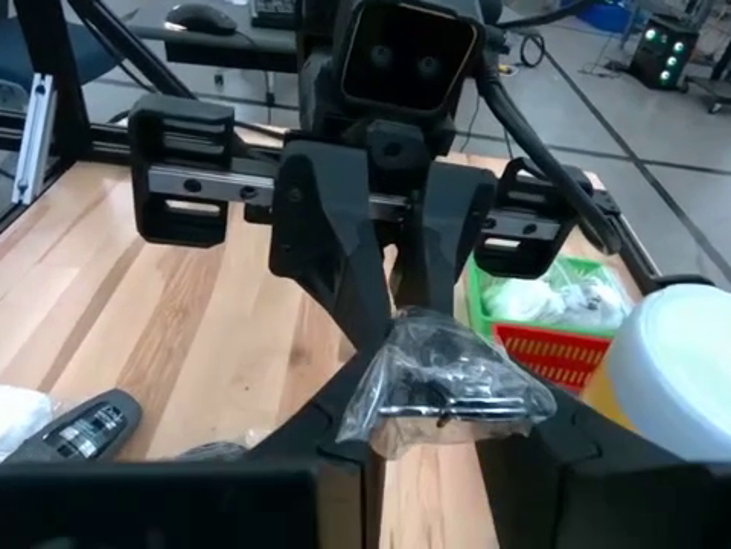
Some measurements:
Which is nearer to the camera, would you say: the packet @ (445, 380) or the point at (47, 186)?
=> The packet @ (445, 380) is in front.
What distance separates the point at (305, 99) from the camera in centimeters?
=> It's 24.2 cm away.
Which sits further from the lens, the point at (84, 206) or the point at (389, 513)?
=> The point at (84, 206) is the more distant one.
